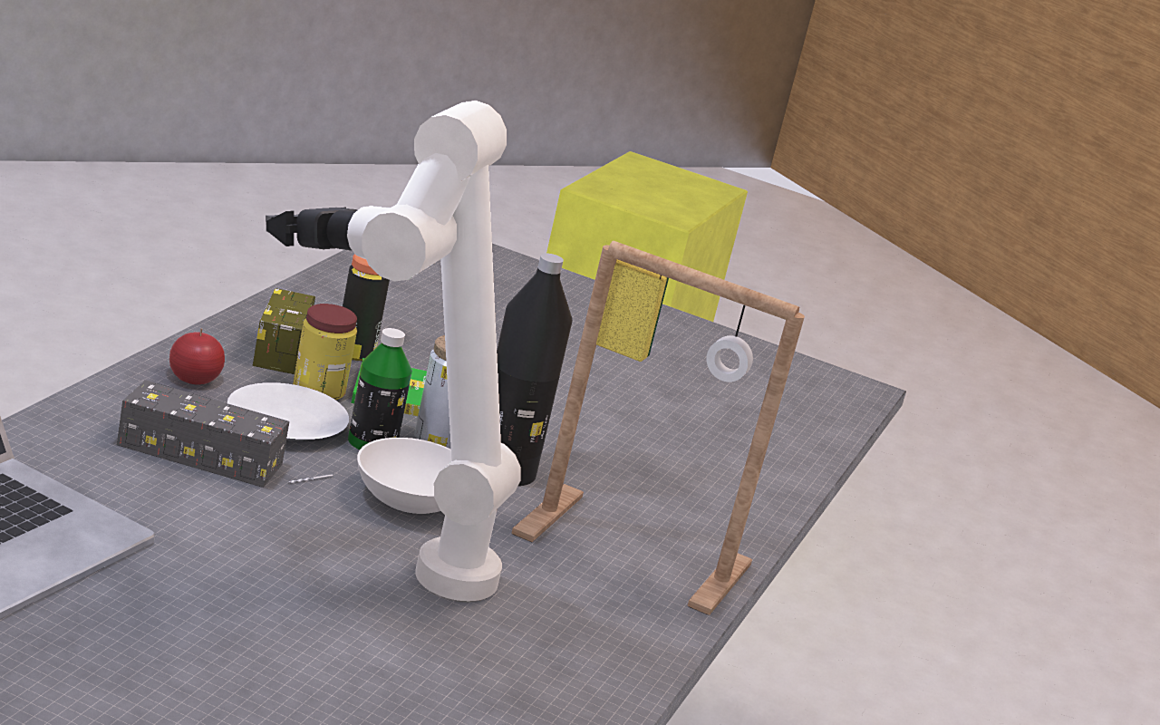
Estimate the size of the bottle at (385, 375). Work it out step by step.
Actual span ≈ 15.3 cm
Edge pixels: (373, 440), (394, 329)
Apparent span = √((394 - 373)² + (440 - 329)²) = 113 px
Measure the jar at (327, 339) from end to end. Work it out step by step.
Actual span ≈ 12.1 cm
Edge pixels: (318, 391), (334, 304)
Apparent span = √((334 - 318)² + (391 - 304)²) = 88 px
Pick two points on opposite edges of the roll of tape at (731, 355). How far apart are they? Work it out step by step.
Actual span ≈ 5.7 cm
Edge pixels: (713, 374), (745, 342)
Apparent span = √((745 - 713)² + (374 - 342)²) = 45 px
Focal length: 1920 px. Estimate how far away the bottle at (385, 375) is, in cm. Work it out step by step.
Depth = focal length · actual span / apparent span = 1920 · 15.3 / 113 = 260.0 cm
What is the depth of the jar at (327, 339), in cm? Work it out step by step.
Depth = focal length · actual span / apparent span = 1920 · 12.1 / 88 = 264.0 cm
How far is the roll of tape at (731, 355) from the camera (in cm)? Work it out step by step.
Depth = focal length · actual span / apparent span = 1920 · 5.7 / 45 = 243.2 cm
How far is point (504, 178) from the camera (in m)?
6.403
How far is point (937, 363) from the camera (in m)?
5.702
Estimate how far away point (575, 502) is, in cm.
252.7
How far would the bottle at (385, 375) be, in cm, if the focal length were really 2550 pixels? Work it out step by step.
Depth = focal length · actual span / apparent span = 2550 · 15.3 / 113 = 345.3 cm
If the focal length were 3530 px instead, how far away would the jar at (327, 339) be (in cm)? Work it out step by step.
Depth = focal length · actual span / apparent span = 3530 · 12.1 / 88 = 485.4 cm
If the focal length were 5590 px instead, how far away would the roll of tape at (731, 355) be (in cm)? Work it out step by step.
Depth = focal length · actual span / apparent span = 5590 · 5.7 / 45 = 708.1 cm
